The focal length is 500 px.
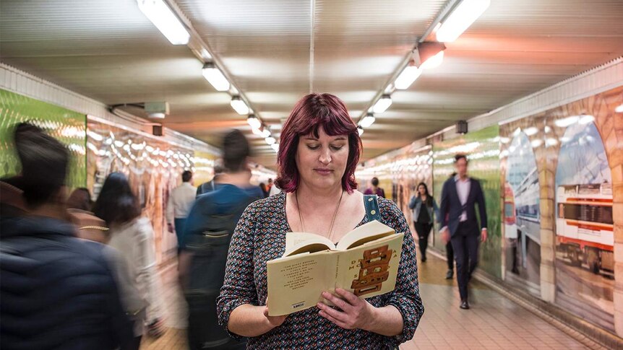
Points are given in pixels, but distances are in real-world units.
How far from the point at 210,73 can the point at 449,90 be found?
150 inches

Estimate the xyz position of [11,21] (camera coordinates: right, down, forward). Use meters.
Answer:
(-2.69, -1.38, 4.46)

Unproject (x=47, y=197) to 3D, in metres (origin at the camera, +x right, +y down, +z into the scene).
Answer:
(-0.86, 0.07, 1.63)

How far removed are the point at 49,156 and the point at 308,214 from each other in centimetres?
91

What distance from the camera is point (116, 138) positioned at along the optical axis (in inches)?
362

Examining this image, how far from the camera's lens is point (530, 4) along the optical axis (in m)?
4.12

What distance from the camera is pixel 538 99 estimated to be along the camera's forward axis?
25.2ft

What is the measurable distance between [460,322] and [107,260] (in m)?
5.59

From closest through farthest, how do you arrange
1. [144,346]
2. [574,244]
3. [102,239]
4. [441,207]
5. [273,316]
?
1. [273,316]
2. [102,239]
3. [144,346]
4. [574,244]
5. [441,207]

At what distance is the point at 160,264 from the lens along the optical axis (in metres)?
11.7

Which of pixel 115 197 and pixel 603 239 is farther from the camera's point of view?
pixel 603 239

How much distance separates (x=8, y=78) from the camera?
5.85 meters

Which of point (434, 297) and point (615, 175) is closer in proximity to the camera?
point (615, 175)

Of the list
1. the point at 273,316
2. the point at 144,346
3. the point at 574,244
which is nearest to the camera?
the point at 273,316

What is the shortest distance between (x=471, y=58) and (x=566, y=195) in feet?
7.74

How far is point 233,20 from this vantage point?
464 centimetres

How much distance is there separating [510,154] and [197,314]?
7.25m

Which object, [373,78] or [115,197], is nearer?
[115,197]

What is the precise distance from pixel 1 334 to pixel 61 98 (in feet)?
21.5

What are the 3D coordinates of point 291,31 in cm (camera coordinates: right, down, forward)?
(-20, -143, 495)

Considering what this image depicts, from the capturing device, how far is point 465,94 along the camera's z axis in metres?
8.16

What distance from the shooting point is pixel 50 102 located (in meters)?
6.74

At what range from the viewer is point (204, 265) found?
281cm
